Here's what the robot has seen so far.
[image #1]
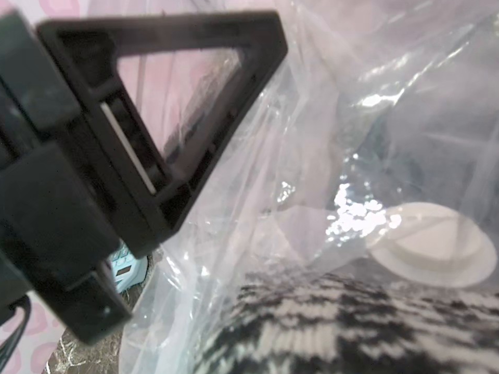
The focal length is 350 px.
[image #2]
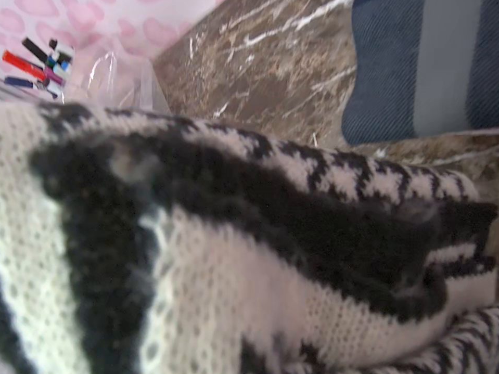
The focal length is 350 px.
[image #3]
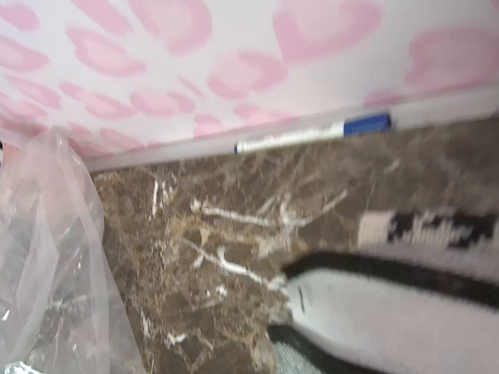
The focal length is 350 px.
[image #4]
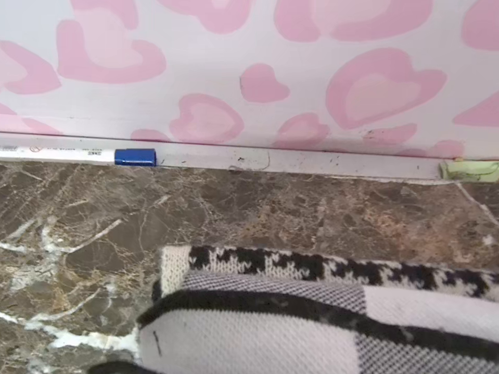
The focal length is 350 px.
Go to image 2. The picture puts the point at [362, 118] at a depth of 26.7 cm.
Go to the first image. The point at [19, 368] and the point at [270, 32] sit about 68.0 cm from each other.
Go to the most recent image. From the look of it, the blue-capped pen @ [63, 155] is 26.4 cm from the camera.
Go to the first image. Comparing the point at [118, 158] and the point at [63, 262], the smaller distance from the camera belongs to the point at [63, 262].
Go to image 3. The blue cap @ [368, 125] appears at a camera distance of 27.4 cm.
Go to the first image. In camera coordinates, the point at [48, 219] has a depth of 6.9 cm.
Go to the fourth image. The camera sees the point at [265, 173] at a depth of 28.1 cm.
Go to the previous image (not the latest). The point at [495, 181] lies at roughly 21.4 cm from the camera.
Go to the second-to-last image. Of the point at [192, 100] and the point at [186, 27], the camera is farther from the point at [192, 100].
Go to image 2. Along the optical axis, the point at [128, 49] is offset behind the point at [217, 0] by 10.1 cm.
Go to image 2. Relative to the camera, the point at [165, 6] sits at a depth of 59.1 cm.
